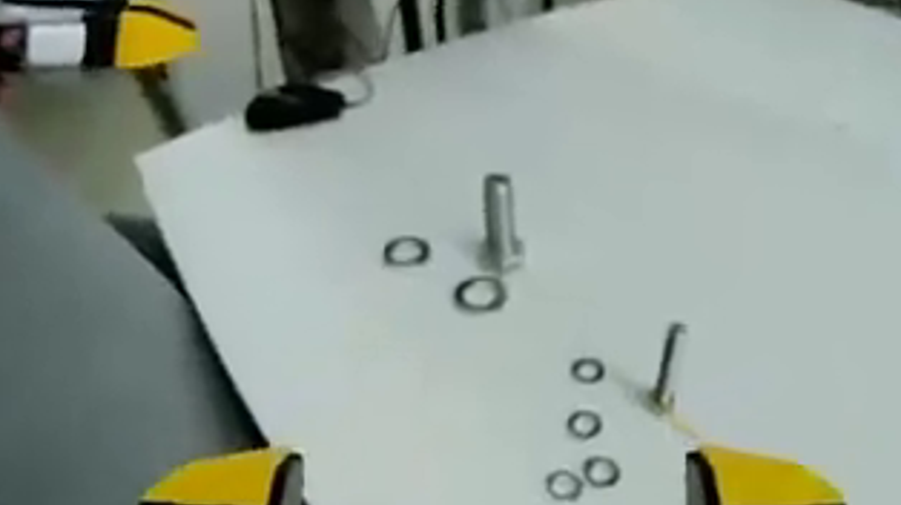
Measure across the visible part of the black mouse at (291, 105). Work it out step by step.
Physical size ≈ 11.1 cm
Endpoints: (243, 113), (343, 97)
Size in pixels = sqrt((343 - 243)^2 + (113 - 97)^2) = 101 px
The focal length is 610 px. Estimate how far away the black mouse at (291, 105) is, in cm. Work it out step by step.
Distance from the camera = focal length * physical size / size in pixels = 610 * 11.1 / 101 = 67.0 cm
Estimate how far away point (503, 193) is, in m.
0.386
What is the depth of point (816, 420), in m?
0.278
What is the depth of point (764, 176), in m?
0.487
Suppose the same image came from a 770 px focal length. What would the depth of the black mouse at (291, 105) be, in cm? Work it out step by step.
Distance from the camera = focal length * physical size / size in pixels = 770 * 11.1 / 101 = 84.6 cm
